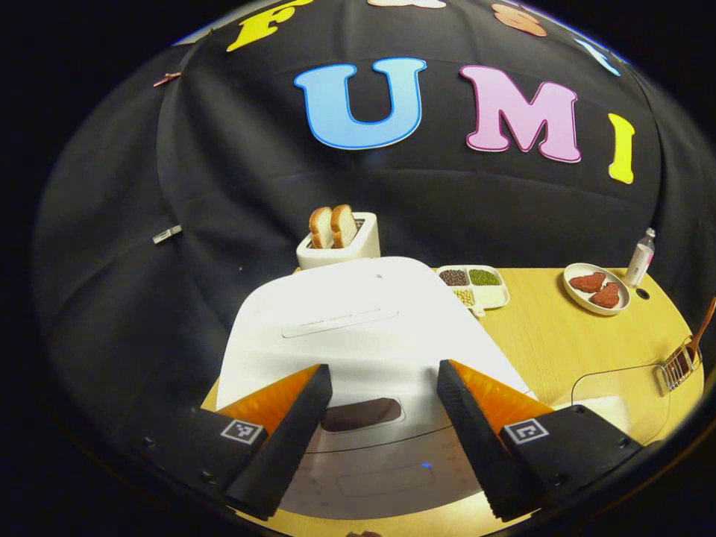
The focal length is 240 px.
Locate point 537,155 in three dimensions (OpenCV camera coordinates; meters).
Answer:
(0.437, -0.332, 0.406)

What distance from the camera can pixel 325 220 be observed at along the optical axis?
49.0 cm

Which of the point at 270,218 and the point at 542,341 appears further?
the point at 270,218

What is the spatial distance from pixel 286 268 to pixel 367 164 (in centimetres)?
42.1

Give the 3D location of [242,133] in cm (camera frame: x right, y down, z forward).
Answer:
(-33.2, -42.6, 50.6)

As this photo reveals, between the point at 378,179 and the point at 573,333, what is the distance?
0.596m

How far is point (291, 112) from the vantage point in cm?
47.2

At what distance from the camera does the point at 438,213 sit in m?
0.564

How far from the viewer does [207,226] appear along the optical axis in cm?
65.3

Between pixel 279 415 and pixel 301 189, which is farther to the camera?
pixel 301 189

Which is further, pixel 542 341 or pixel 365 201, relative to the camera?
pixel 365 201

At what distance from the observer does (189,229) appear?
25.15 inches

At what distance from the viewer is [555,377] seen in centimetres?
25.0

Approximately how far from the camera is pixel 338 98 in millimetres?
438

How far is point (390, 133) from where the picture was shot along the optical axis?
0.471 metres

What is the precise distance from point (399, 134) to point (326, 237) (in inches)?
12.68

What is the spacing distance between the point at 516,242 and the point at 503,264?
0.276 feet

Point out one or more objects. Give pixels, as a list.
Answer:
- rice cooker (358, 328)
